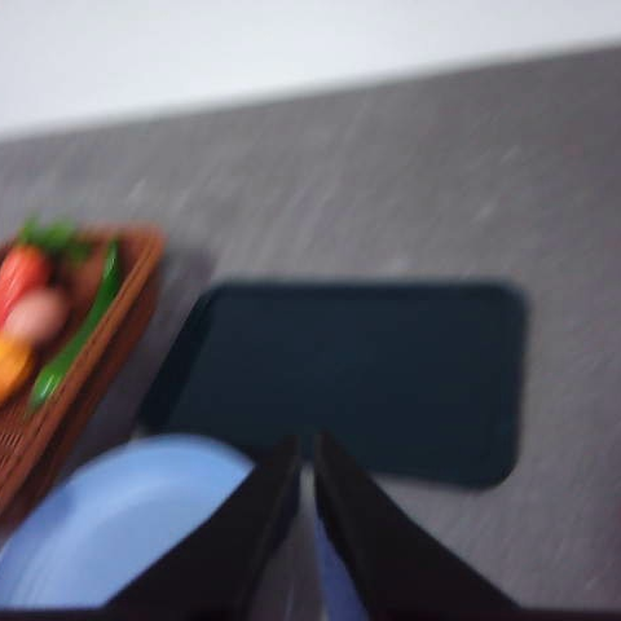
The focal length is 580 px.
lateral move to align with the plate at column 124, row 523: 12 cm left
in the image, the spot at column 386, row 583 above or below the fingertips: below
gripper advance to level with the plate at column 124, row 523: 21 cm
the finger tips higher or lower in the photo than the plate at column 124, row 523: higher
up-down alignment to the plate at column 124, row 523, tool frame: 20 cm down
